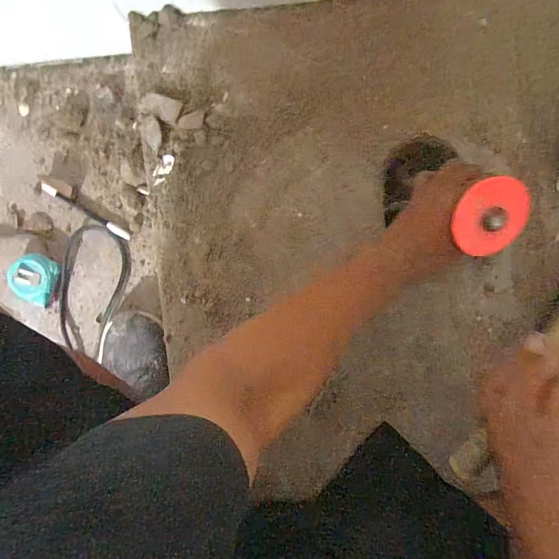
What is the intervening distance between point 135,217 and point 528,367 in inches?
20.42

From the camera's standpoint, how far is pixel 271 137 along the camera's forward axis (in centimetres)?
48.6

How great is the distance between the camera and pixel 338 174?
1.601 feet

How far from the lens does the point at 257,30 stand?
0.480 meters

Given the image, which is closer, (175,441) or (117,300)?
(175,441)

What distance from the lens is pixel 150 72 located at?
47.6 cm

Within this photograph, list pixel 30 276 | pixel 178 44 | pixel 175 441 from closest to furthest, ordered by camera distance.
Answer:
pixel 175 441
pixel 178 44
pixel 30 276

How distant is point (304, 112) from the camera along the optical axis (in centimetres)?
48.3

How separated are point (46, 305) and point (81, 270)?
68 millimetres

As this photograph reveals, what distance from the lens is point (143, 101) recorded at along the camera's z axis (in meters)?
0.472

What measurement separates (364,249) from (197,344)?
0.250 meters

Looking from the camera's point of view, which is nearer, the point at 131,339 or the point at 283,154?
the point at 283,154

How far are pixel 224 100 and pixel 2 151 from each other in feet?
1.158

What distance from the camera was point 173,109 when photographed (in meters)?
0.474

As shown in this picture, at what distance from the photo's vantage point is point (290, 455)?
454 millimetres

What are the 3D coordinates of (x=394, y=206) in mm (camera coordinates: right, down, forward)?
(150, -95, 493)

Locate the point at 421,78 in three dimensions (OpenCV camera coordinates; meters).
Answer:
(0.185, -0.261, 0.491)

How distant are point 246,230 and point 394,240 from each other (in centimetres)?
19.4

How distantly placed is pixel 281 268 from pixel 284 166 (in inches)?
5.19

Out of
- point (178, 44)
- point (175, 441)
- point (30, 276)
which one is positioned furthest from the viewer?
point (30, 276)

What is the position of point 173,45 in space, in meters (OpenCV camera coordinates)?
(-0.134, -0.296, 0.477)

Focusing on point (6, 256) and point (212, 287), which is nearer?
point (212, 287)

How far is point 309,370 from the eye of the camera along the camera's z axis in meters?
0.491
